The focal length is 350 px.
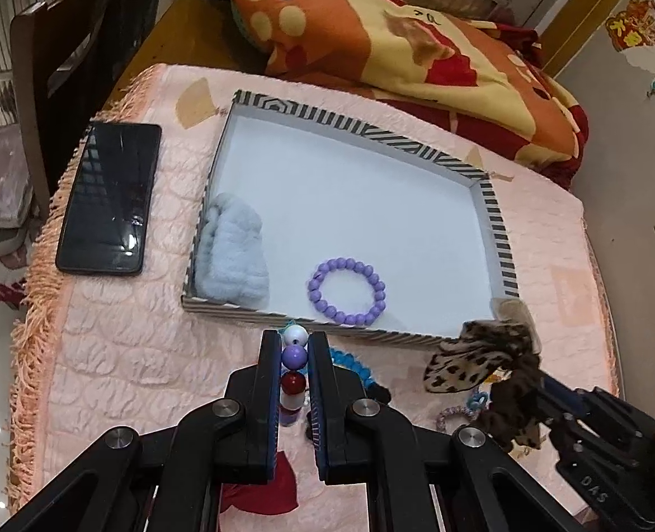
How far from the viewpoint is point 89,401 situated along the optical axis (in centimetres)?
18.9

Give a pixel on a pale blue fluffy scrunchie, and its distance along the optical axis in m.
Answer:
(235, 253), 0.236 m

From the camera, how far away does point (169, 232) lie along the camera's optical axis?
26.5 cm

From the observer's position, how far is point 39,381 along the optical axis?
0.176 meters

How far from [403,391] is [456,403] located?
0.214ft

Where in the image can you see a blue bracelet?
[355,362]

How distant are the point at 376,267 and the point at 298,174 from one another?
0.393ft

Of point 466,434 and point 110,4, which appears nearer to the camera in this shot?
point 466,434

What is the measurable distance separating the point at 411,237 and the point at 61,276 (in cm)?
33.3

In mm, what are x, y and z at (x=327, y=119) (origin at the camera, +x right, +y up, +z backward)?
(2, 158, -351)

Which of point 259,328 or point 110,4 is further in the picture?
point 110,4

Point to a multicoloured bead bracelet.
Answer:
(293, 357)

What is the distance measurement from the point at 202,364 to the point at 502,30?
811 millimetres

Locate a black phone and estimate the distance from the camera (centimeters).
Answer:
[109,197], 24.7 centimeters

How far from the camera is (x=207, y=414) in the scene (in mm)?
73

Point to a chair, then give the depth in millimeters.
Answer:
[61, 63], 262 millimeters

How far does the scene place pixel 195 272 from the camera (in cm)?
22.9

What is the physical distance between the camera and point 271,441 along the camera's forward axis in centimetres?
7.1

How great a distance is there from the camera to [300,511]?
214mm

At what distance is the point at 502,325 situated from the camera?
18.3cm

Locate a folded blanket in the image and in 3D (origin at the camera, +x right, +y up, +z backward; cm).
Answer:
(408, 35), at (11.3, 29.6, -36.7)

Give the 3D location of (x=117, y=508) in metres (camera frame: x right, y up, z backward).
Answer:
(-0.038, -0.046, -0.044)

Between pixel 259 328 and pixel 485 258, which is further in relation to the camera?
pixel 485 258
